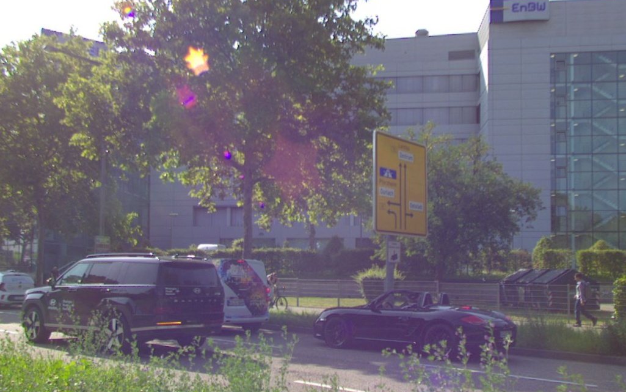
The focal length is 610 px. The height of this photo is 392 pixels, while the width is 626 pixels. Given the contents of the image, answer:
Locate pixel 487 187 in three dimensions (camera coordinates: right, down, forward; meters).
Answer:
(8.41, -0.36, 29.83)

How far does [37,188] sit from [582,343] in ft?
82.9

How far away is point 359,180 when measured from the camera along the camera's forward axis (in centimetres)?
2414

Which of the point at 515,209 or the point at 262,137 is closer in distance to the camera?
the point at 262,137

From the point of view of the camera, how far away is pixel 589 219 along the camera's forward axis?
222ft

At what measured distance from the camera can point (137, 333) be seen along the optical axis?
32.3 feet

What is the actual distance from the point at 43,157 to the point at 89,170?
237 cm

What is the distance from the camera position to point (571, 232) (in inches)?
2516

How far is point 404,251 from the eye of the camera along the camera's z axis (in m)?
33.8

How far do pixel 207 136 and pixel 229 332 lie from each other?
26.9ft

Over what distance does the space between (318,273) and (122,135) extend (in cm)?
2266

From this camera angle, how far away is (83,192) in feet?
99.7

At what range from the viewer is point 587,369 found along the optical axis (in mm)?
10051

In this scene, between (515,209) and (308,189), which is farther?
(515,209)

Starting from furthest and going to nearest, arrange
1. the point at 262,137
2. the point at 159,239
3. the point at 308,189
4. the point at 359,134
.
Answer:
1. the point at 159,239
2. the point at 308,189
3. the point at 262,137
4. the point at 359,134

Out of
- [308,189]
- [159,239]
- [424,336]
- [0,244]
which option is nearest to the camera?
[424,336]

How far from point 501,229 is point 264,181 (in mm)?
13827

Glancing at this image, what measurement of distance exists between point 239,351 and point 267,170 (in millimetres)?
10431

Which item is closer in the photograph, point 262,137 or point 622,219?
point 262,137

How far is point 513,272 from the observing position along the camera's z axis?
3955 cm

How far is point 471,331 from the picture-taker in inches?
410

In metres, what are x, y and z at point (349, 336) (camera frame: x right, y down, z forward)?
(0.72, 2.76, 12.17)

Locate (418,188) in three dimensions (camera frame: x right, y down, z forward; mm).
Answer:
(3023, -188, 17686)
